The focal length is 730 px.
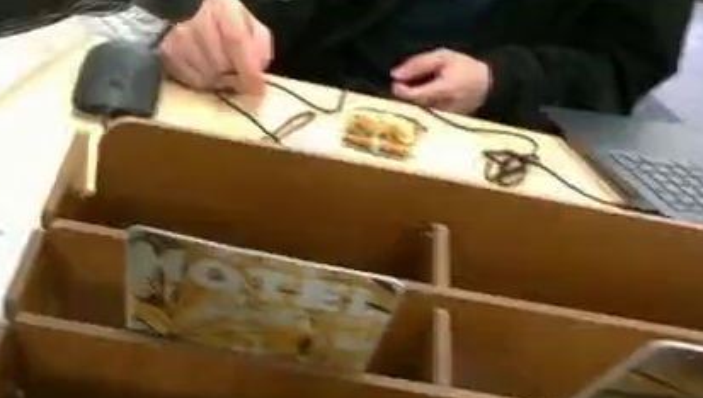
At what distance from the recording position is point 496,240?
0.686 ft

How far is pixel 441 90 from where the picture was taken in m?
0.722

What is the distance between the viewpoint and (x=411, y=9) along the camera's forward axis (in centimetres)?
84.7

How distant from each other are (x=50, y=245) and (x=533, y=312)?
0.396ft

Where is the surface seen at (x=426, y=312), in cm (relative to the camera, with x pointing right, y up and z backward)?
(1.8, -2.8, -18.4)

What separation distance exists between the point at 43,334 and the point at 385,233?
0.094 metres

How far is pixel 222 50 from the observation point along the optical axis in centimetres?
53.2

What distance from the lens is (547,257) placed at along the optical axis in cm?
21.2

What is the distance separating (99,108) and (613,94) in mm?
582

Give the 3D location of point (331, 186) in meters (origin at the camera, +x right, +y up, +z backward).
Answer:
(-0.006, 0.004, -0.200)

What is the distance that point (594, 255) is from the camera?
212mm

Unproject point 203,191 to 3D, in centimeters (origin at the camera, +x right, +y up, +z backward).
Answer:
(-4.1, 0.2, -20.0)

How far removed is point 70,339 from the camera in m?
0.163

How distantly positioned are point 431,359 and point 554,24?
2.490 ft

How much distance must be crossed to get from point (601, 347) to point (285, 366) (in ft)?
0.273

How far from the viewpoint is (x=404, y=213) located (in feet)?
0.672

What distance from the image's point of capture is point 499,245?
0.210 m
